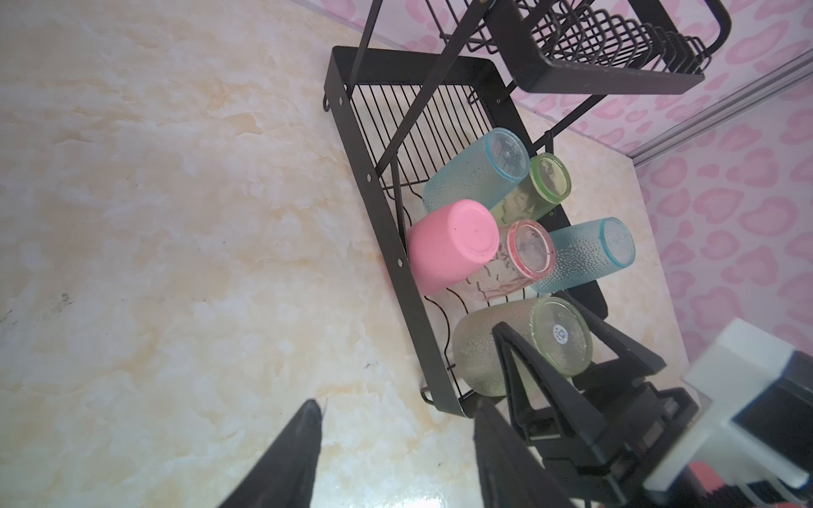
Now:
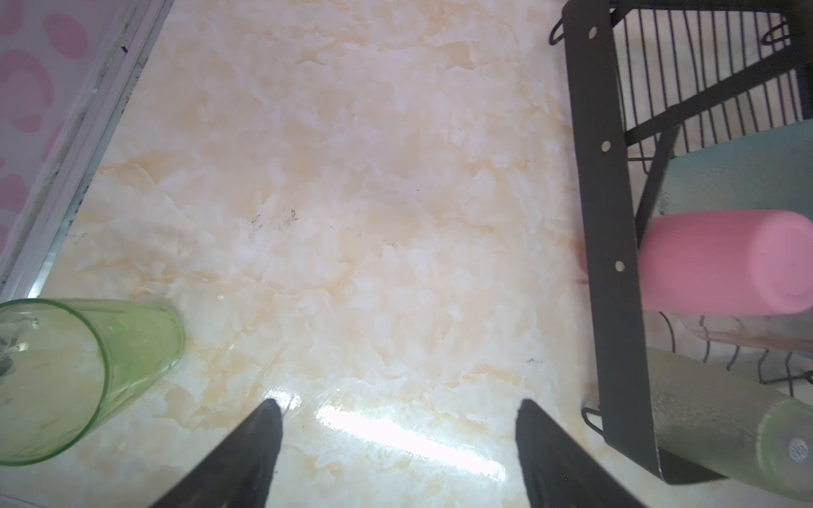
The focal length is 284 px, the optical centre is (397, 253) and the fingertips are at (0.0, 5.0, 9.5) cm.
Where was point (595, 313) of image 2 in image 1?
[401, 306]
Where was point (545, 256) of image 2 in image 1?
[359, 273]
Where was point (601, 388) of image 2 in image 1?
[421, 366]
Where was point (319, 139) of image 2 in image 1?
[93, 214]
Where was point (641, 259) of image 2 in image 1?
[408, 254]
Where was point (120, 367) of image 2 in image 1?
out of view
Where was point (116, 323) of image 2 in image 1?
out of view
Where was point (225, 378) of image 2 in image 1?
out of view
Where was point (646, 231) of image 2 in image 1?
[407, 234]
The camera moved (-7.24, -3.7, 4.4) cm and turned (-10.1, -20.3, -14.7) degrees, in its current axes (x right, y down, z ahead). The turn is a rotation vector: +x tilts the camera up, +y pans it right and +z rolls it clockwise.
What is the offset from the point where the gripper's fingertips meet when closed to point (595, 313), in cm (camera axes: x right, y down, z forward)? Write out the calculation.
In image 1: (401, 306)
Lens distortion: small
Without the rotation = (401, 306) rotated by (10.1, 20.3, 14.7) degrees = (496, 270)
Shift in x = 496 − 595 = -99 px
Pixels from centre = 496 − 397 = 99 px
Depth = (focal length × move right − pixels from centre × move ahead) / shift = (284 × (-7.24) − 99 × 4.4) / (-99) = (-2056.16 − 435.6) / (-99) = -2491.76 / (-99) = 25.2 cm
Right of the camera ≈ 17.7 cm
Down from the camera ≈ 5.1 cm
Offset = (right, down, depth) − fingertips = (17.7, 5.1, 25.2) − (0.0, 5.0, 9.5) = (17.7, 0.1, 15.7) cm
Between the fingers? no
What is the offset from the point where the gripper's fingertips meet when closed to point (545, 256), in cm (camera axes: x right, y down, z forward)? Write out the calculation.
In image 1: (359, 273)
Lens distortion: small
Without the rotation = (359, 273) rotated by (10.1, 20.3, 14.7) degrees = (463, 225)
Shift in x = 463 − 545 = -82 px
Pixels from centre = 463 − 397 = 66 px
Depth = (focal length × move right − pixels from centre × move ahead) / shift = (284 × (-7.24) − 66 × 4.4) / (-82) = (-2056.16 − 290.4) / (-82) = -2346.56 / (-82) = 28.6 cm
Right of the camera = (x − centre x) × depth / focal length = (545 − 397) × 28.6 / 284 = 14.9 cm
Down from the camera = (y − centre y) × depth / focal length = (256 − 253) × 28.6 / 284 = 0.3 cm
Offset = (right, down, depth) − fingertips = (14.9, 0.3, 28.6) − (0.0, 5.0, 9.5) = (14.9, -4.7, 19.1) cm
Between the fingers? no
